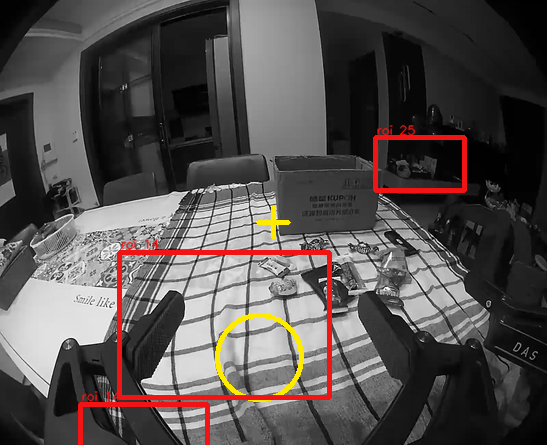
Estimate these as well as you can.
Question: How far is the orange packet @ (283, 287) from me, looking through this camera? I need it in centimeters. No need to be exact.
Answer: 32 centimetres

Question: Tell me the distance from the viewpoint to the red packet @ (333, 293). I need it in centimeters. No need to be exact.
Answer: 28 centimetres

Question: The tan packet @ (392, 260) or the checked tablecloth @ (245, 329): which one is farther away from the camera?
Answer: the tan packet

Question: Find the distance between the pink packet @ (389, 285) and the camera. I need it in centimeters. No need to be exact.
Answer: 28 centimetres

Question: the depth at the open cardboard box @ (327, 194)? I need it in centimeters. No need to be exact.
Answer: 43 centimetres

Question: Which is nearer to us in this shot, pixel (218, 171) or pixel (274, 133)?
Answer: pixel (218, 171)

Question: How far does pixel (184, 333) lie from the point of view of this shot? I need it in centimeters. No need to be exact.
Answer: 26 centimetres

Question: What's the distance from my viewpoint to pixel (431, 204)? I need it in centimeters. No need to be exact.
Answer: 228 centimetres

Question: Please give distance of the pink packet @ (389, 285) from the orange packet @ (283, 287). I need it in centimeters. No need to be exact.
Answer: 17 centimetres

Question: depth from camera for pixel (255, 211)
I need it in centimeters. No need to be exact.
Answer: 61 centimetres

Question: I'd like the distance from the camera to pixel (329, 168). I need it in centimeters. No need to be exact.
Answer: 53 centimetres

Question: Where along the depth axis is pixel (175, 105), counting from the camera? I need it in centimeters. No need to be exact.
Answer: 301 centimetres

